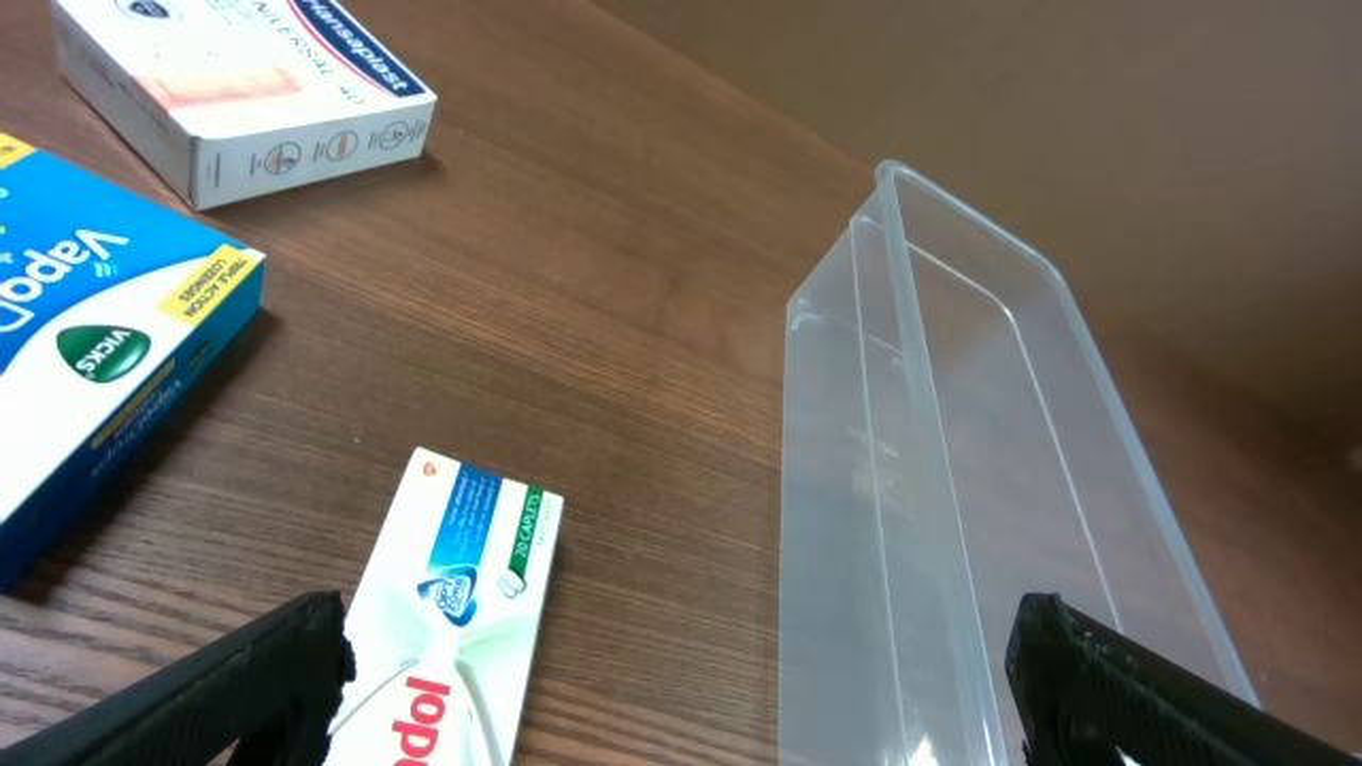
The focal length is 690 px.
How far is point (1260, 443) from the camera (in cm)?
72.1
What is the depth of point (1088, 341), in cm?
35.2
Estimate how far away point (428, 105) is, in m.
0.300
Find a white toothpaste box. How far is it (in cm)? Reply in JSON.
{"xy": [441, 620], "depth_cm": 18.8}
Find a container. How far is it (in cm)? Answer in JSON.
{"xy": [924, 373], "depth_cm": 24.5}
